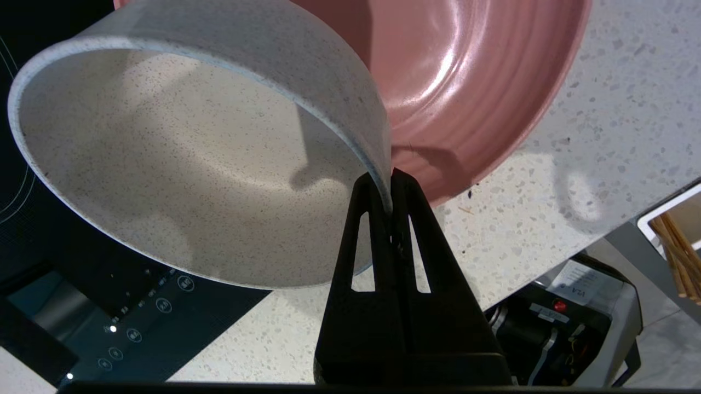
[request] Report the depth value at the point at <464, 203>. (Unit: centimeters)
[reply] roughly 21.7 cm
[request] distance camera the point at <556, 359>
(Unit: centimeters)
[reply] roughly 95.7 cm
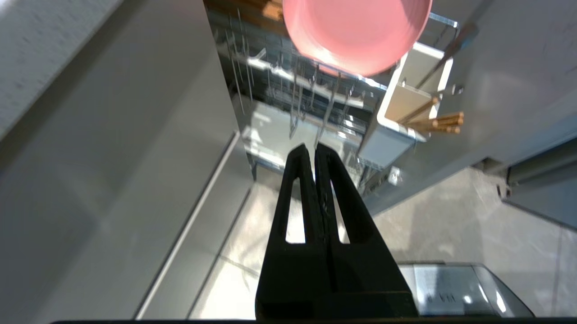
[request] Report the depth value at the point at <435, 306>. (Unit: centimeters)
[reply] roughly 65.6 cm
[request] distance camera the point at <573, 150>
(Unit: centimeters)
[reply] roughly 83.6 cm
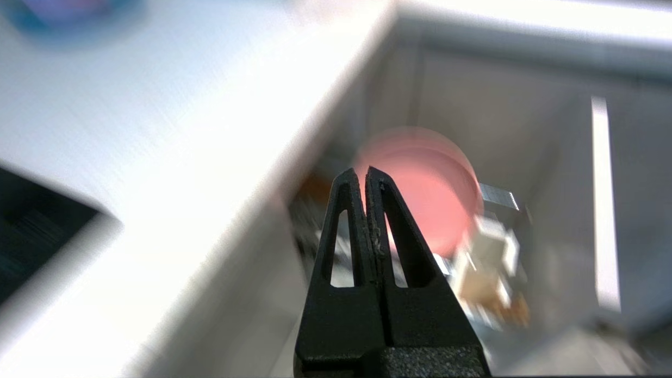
[request] Report the depth value at the point at <438, 187>. (Unit: centimeters)
[reply] roughly 62.2 cm
[request] distance camera the plate @ <427, 181>
(Unit: centimeters)
[reply] roughly 62.7 cm
